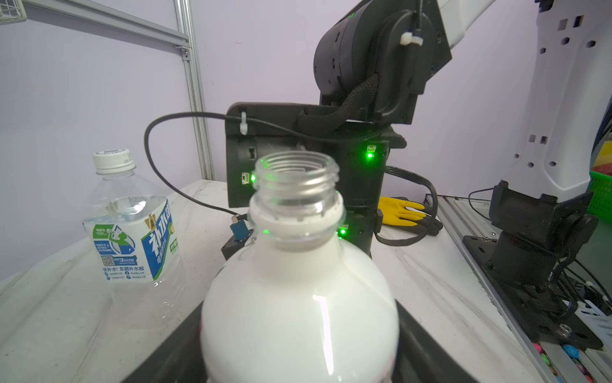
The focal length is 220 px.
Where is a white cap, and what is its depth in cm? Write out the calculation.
Position in the image: (113, 160)
Opposite edges: (112, 149), (116, 172)
Size in the image = sqrt((116 - 112)^2 + (172 - 149)^2) = 23 px
Physical size ≈ 2.2 cm
Distance from the camera = focal length * physical size / size in the image = 220 * 2.2 / 23 = 21.0 cm
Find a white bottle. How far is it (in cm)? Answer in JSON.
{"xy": [128, 225], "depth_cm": 21.1}
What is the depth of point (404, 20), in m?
0.12
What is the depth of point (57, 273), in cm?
33.6
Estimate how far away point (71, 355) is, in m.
0.23
